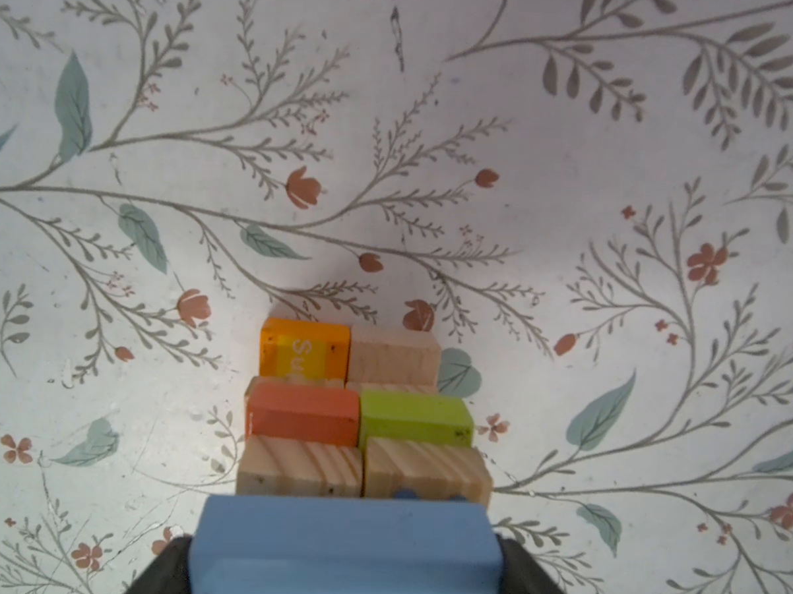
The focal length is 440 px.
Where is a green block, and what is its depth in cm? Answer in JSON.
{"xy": [416, 417], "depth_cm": 11.5}
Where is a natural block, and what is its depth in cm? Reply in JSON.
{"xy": [394, 355], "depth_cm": 14.1}
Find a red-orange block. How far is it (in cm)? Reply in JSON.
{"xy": [302, 414], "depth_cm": 11.4}
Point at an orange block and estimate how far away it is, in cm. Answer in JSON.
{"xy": [302, 351], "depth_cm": 14.1}
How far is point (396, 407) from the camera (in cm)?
11.8
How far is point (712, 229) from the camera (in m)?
0.145
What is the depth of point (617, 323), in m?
0.154
